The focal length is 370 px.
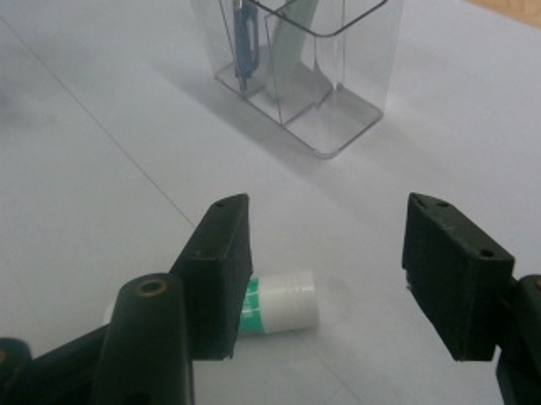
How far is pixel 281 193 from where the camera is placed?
222 millimetres

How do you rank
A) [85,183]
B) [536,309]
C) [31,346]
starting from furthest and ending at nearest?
1. [85,183]
2. [31,346]
3. [536,309]

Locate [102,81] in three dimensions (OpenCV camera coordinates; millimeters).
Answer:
(-136, -98, 307)

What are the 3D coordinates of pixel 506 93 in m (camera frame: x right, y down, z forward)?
(0.164, -0.076, 0.243)

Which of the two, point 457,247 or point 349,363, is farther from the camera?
point 349,363

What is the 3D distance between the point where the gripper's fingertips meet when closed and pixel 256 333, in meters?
0.080

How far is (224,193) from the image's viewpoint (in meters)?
0.228

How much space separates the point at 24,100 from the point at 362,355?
0.315 meters

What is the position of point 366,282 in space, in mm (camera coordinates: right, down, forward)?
(49, 41, 185)

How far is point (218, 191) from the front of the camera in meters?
0.230

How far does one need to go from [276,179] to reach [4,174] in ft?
0.617

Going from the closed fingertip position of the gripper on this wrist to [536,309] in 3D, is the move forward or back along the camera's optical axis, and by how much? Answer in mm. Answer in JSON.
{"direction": "back", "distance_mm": 54}

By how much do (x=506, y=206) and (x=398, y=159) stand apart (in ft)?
0.218

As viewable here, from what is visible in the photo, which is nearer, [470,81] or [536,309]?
[536,309]

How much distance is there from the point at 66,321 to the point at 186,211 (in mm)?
84

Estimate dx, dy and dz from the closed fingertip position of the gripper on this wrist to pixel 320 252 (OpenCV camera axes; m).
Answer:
(0.011, 0.021, 0.086)

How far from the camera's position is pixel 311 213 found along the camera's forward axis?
0.694 feet

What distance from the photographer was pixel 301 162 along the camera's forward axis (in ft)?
0.765

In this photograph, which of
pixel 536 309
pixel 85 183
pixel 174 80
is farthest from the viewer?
pixel 174 80

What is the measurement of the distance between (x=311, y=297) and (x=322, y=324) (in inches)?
0.99

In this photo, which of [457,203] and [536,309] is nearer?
[536,309]

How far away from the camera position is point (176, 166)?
24.5cm

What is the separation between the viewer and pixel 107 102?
291 mm

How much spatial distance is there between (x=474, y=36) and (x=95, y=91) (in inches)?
11.98

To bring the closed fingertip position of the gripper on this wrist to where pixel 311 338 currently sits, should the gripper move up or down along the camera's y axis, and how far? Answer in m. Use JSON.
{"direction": "down", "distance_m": 0.059}

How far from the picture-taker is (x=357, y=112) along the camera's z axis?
216 mm

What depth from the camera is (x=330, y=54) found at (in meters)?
0.167
